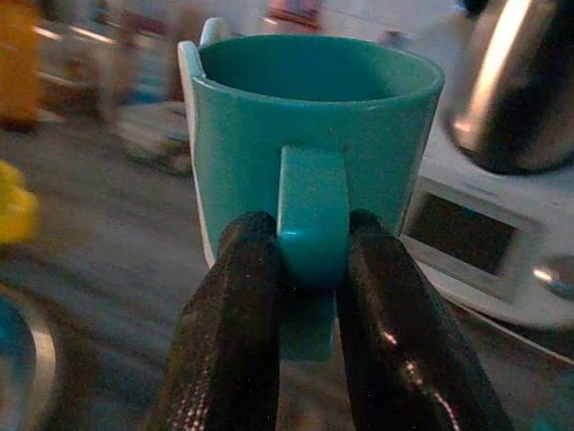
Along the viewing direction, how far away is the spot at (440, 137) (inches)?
I'd estimate 15.7 inches.
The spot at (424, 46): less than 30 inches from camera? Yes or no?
yes
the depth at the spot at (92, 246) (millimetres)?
Its depth is about 304 millimetres.
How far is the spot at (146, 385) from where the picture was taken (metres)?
0.206 metres.
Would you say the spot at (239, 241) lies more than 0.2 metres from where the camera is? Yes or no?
no
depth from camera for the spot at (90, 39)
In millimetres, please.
Roughly 554 millimetres.
